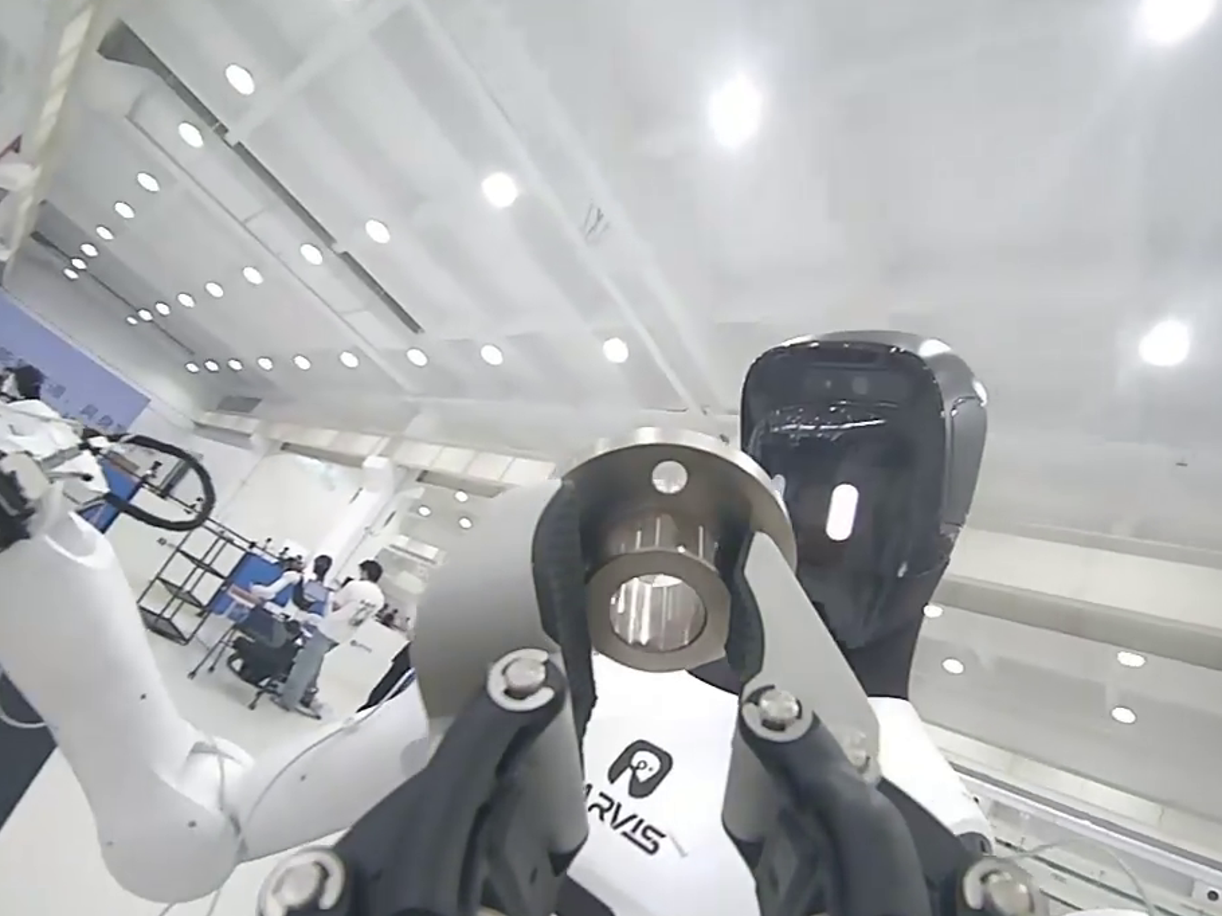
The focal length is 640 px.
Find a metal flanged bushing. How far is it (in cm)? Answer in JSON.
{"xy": [665, 501], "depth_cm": 12.4}
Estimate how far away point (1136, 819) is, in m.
5.565
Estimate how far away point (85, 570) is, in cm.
42.4
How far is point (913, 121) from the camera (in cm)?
321.4
